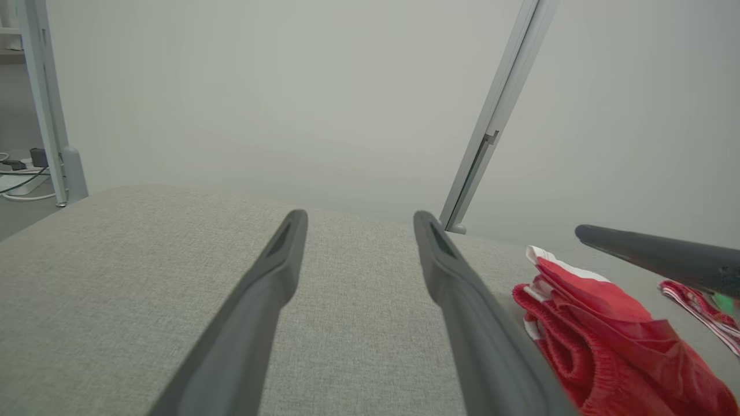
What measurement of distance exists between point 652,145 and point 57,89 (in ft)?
4.789

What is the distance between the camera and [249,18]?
57.8cm

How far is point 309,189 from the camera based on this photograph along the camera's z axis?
29.32 inches

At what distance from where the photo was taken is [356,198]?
0.755 m

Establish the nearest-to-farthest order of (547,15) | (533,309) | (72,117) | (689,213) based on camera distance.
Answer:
1. (533,309)
2. (547,15)
3. (72,117)
4. (689,213)

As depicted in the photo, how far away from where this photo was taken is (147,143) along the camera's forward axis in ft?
2.283

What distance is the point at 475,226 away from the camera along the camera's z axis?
795 mm

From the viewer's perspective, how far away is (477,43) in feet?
1.955

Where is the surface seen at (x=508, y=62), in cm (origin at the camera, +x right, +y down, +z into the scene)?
(30.3, -29.7, 61.3)

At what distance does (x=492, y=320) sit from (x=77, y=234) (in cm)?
41.0

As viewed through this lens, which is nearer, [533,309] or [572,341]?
[572,341]

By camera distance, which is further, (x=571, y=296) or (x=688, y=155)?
(x=688, y=155)

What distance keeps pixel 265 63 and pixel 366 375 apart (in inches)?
24.81

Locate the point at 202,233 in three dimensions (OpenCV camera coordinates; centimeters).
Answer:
(-19.6, 4.1, 33.1)

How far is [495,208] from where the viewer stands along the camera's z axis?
0.769 metres

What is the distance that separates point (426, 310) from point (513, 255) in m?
0.223

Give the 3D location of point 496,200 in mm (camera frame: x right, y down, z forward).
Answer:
(340, 5, 759)

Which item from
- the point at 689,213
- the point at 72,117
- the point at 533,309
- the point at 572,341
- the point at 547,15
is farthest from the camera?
the point at 689,213

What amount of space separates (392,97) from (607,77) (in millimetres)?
486

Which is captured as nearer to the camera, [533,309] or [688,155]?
[533,309]

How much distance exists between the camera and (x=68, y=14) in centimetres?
57.1

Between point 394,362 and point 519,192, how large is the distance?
658mm

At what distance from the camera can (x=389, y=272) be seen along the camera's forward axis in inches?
13.00
